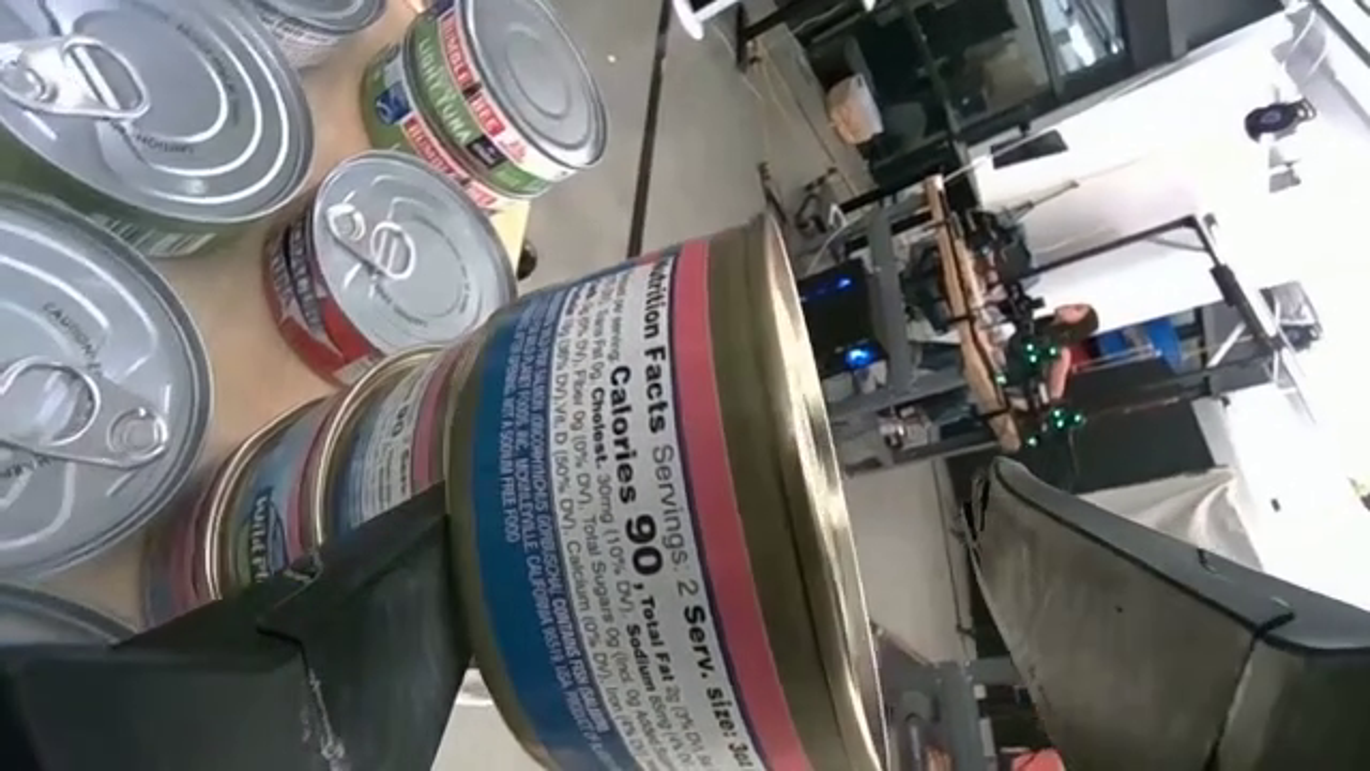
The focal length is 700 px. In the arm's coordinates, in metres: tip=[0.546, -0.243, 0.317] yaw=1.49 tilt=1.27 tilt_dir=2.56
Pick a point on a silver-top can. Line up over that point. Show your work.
Silver-top can: pixel (108, 405)
Going straight down, the gripper lands at: (268, 628)
Gap right in the picture ≈ -0.051 m
Gap up in the picture ≈ 0.036 m
Picture right, in the arm's axes = (cos(yaw), sin(yaw)) = (cos(1.49), sin(1.49)) = (0.081, 0.997)
Picture up, in the arm's axes = (-sin(yaw), cos(yaw)) = (-0.997, 0.081)
Move = gap right × picture right + gap up × picture up = -0.051 × (0.081, 0.997) + 0.036 × (-0.997, 0.081) = (-0.040, -0.048) m
New position = tip + move = (0.546, -0.243) + (-0.040, -0.048) = (0.506, -0.291) m
Length of the move = √((-0.040)² + (-0.048)²) = 0.062 m
Already lined up (within 0.02 m)? 0.062 ≥ 0.02, so no
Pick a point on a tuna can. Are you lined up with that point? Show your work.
Tuna can: pixel (653, 557)
Going straight down, the gripper lands at: (268, 628)
Gap right in the picture ≈ -0.027 m, ignoring height (the point only appears right of the landing spot because of the viewpoint)
Gap up in the picture ≈ -0.019 m, ignoring height (the point only appears above the landing spot because of the viewpoint)
Picture right, in the arm's axes = (cos(yaw), sin(yaw)) = (cos(1.49), sin(1.49)) = (0.081, 0.997)
Picture up, in the arm's axes = (-sin(yaw), cos(yaw)) = (-0.997, 0.081)
Move = gap right × picture right + gap up × picture up = -0.027 × (0.081, 0.997) + (-0.019) × (-0.997, 0.081) = (0.017, -0.028) m
New position = tip + move = (0.546, -0.243) + (0.017, -0.028) = (0.563, -0.271) m
Length of the move = √(0.017² + (-0.028)²) = 0.033 m
Lined up (within 0.02 m)? 0.033 ≥ 0.02, so no
